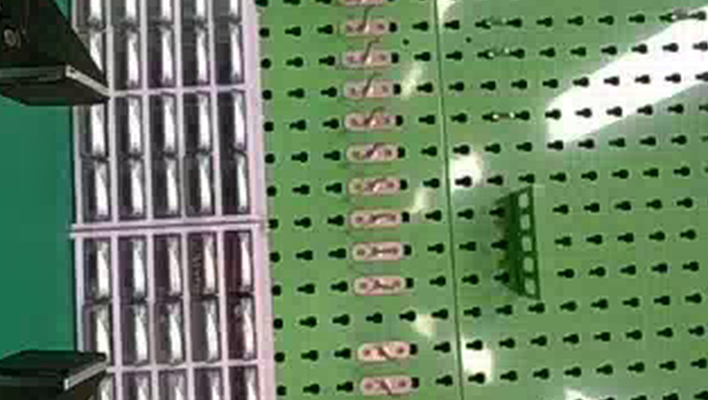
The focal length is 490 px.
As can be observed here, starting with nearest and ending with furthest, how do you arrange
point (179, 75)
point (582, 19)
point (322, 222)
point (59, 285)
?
point (59, 285), point (179, 75), point (322, 222), point (582, 19)

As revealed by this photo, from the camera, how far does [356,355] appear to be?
71.5 centimetres

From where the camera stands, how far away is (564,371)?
74.0 cm

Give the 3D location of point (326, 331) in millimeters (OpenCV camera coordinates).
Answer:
(-41, 196, 717)

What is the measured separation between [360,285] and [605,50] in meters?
0.539

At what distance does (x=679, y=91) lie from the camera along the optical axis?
0.809 metres

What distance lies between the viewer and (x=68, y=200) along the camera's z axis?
0.556 meters

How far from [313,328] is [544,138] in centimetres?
45.8

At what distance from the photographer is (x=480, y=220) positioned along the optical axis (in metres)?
0.757

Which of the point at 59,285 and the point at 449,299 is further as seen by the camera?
the point at 449,299

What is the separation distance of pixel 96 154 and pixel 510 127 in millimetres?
589

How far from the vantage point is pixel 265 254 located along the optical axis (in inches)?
26.63

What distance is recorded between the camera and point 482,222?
75.7 centimetres

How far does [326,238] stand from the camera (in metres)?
0.733

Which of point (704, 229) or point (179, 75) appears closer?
point (179, 75)

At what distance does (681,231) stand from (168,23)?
2.628 feet

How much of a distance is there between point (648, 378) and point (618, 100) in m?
0.430

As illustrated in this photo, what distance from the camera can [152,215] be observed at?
569 millimetres

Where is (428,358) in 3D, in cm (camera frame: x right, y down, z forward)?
(11.0, 23.7, 72.5)

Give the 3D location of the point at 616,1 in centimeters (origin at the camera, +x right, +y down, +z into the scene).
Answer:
(41.4, -31.5, 81.7)

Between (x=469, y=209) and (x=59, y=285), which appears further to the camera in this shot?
(x=469, y=209)

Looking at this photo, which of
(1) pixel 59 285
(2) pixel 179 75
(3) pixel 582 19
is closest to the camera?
(1) pixel 59 285

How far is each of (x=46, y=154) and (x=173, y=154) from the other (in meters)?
0.136
